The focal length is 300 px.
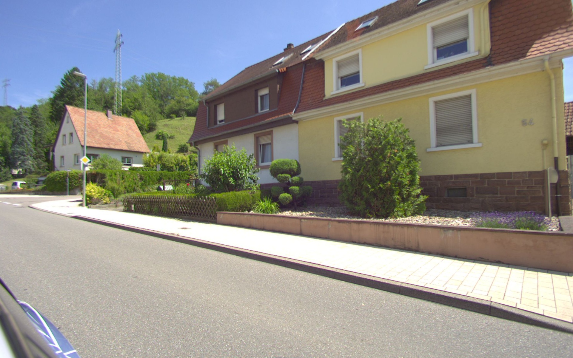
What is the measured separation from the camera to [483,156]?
8594 mm

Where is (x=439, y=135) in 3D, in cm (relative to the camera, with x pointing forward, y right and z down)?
(953, 504, -131)

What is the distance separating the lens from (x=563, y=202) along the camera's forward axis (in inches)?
287

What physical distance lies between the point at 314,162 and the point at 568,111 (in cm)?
782

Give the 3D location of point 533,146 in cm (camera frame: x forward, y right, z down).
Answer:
(784, 662, -81)

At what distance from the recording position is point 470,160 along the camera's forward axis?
878 centimetres

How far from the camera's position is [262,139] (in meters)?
15.1

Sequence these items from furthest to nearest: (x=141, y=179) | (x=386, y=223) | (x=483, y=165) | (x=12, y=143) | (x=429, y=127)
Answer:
(x=12, y=143)
(x=141, y=179)
(x=429, y=127)
(x=483, y=165)
(x=386, y=223)

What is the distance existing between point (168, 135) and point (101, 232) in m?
62.1

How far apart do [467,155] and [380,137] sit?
2931mm

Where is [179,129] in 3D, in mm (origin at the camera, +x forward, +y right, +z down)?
(71051, -24486, -11386)

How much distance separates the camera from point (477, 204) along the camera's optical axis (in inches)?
339

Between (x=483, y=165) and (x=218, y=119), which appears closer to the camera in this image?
(x=483, y=165)

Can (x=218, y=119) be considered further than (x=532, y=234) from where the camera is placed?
Yes

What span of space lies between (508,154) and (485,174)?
73 cm

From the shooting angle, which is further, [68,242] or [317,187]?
[317,187]

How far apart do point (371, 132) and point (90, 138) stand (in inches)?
1577

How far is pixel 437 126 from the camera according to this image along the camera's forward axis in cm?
959

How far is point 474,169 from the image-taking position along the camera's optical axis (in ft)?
28.6

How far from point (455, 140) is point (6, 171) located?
223 feet

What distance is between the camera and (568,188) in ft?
24.2

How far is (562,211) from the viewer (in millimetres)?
7260

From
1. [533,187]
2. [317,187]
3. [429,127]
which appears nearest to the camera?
[533,187]
